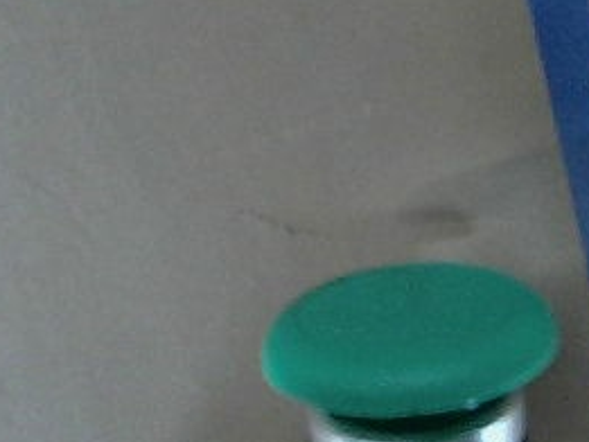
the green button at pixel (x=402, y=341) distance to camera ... 0.15 m
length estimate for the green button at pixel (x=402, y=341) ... 0.04 m
